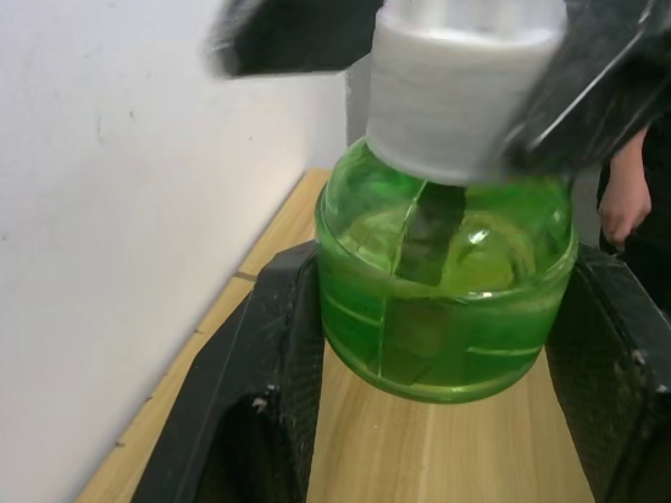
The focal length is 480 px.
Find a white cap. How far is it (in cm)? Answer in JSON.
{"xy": [472, 16], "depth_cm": 5.2}
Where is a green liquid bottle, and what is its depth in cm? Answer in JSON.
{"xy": [441, 336], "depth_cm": 6.9}
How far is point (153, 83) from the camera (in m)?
0.310
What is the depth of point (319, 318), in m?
0.078
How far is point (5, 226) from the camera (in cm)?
22.2
